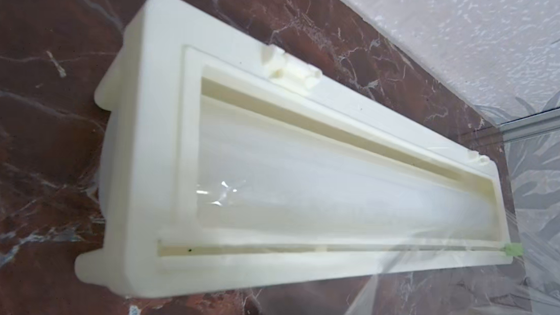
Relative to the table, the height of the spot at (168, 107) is 0.08 metres.
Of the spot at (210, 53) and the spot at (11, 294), the spot at (210, 53) is higher.
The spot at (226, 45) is 0.08 metres above the table.
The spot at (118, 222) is 0.07 metres above the table.
